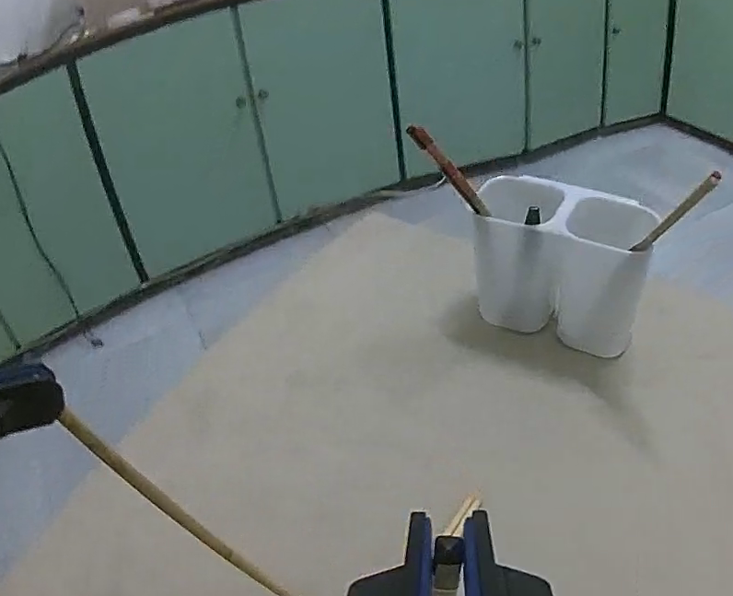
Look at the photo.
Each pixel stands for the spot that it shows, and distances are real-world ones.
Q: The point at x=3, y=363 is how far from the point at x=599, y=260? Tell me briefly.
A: Roughly 5.4 ft.
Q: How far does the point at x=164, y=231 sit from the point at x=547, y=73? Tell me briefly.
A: Somewhere around 4.5 ft.
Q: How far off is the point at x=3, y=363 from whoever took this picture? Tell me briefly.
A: I'd estimate 4.7 ft.
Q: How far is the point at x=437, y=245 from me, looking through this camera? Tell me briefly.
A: 2.1 ft or so.
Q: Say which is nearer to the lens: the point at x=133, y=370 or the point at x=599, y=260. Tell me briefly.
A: Going with the point at x=599, y=260.
